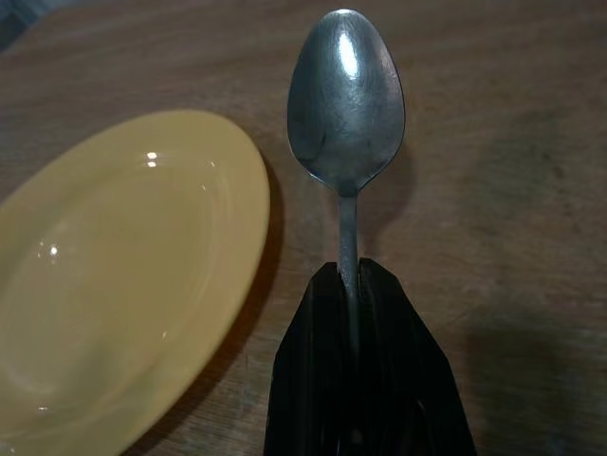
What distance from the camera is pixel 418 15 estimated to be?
236 mm

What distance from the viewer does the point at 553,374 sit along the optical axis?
0.372 ft

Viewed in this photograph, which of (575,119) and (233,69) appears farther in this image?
(233,69)

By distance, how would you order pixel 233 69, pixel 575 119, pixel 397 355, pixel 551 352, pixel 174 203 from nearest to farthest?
pixel 397 355, pixel 551 352, pixel 575 119, pixel 174 203, pixel 233 69

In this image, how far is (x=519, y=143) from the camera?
0.16 m

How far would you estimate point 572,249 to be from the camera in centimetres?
13.2

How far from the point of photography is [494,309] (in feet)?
0.42

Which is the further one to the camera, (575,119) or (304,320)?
(575,119)

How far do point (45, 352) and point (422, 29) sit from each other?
0.867 ft

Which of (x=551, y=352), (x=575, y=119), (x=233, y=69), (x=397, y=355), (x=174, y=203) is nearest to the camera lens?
(x=397, y=355)

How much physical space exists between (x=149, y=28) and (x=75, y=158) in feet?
0.67

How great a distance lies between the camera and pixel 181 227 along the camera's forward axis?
194mm

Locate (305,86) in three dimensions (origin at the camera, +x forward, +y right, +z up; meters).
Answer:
(0.126, 0.001, 0.045)

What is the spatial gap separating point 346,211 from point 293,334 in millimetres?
53

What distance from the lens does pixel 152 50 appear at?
0.35 meters

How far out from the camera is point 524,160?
157mm

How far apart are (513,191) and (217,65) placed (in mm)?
230

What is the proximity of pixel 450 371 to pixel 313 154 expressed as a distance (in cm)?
8.0

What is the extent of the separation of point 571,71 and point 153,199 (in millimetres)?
217

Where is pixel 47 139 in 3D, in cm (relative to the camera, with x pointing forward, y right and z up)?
(31.4, -21.0, 6.9)

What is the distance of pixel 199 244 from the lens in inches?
7.13

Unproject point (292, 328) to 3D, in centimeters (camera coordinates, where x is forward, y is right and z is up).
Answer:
(7.9, -0.2, -2.1)

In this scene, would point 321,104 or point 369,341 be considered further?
point 321,104
